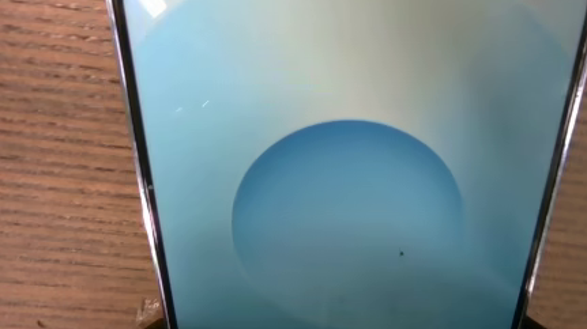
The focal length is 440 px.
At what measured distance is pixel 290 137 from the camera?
0.238 ft

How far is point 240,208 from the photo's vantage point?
7.7 cm

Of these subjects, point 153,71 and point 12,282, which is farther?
point 12,282

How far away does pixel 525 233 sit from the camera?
7.7 centimetres

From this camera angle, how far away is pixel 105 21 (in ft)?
0.252

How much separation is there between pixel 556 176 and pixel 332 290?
0.156 feet

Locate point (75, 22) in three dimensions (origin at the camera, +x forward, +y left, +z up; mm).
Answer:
(77, 35, 23)

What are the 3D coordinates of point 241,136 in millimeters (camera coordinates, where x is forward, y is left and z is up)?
(73, 8, 4)

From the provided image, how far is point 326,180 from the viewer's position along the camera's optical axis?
0.074 metres

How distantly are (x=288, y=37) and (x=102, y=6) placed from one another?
1.25 inches

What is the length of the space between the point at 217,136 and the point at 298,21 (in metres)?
0.022

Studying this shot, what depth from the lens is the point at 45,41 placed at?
0.259ft

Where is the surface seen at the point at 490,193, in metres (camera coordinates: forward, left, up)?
(0.074, -0.035, -0.005)

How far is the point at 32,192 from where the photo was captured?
0.294ft

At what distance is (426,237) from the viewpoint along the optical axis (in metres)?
0.077

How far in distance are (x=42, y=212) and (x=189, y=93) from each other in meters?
0.043

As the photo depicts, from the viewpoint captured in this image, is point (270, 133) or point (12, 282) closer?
point (270, 133)

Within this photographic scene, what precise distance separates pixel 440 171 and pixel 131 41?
0.053 meters

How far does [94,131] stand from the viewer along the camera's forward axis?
0.084 metres

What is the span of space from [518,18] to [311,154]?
0.038 meters

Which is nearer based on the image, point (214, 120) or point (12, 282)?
point (214, 120)
